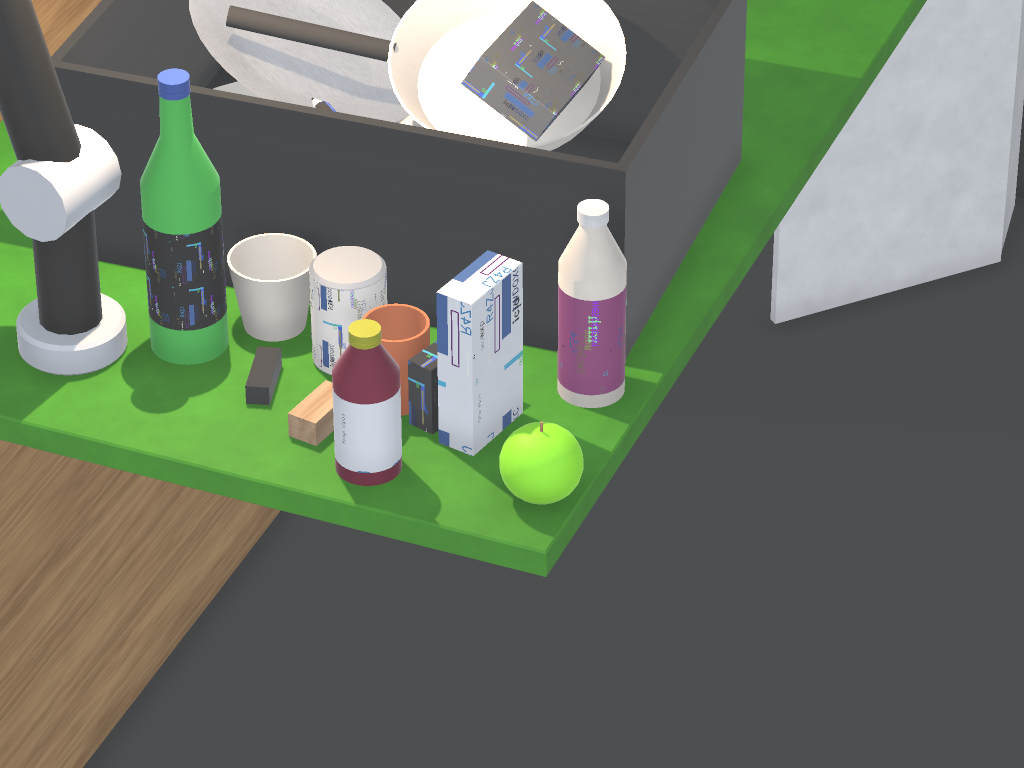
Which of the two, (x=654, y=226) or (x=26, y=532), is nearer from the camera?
(x=654, y=226)

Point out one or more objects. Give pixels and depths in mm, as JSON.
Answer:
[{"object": "cup", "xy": [272, 284], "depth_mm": 3710}, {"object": "block", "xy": [313, 416], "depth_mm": 3615}]

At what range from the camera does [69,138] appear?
3.613 metres

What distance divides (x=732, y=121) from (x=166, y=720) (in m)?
1.237

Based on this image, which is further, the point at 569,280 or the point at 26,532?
the point at 26,532

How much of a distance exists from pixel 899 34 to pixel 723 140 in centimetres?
42.6

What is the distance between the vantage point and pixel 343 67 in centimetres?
396.5

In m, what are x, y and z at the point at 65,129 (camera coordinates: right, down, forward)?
(-0.419, -0.239, 3.608)

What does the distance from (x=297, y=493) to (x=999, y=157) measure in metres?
2.164

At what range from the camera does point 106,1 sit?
12.702 ft

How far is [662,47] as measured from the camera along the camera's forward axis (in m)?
3.981

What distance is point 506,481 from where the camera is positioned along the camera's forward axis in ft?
11.560

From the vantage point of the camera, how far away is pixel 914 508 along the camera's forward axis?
16.781 feet

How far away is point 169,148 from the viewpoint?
3615 millimetres

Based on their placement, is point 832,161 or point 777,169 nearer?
point 777,169

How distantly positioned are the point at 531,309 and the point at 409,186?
0.169m

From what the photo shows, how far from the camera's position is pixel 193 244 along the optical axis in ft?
11.989

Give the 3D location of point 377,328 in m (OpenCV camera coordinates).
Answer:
(-0.123, -0.051, 3.505)
